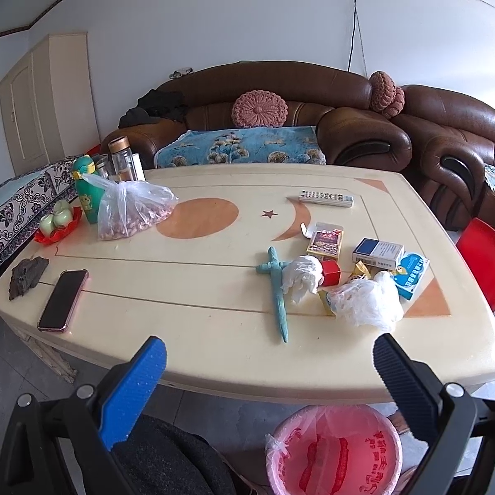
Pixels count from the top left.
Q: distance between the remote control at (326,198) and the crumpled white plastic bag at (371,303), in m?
approx. 0.382 m
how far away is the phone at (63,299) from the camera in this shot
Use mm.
approx. 382 mm
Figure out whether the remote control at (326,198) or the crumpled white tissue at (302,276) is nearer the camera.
the crumpled white tissue
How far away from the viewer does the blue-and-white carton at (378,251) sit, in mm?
approx. 442 mm
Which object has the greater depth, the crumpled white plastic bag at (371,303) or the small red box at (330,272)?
the small red box
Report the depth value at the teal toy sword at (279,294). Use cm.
approx. 40.2 cm
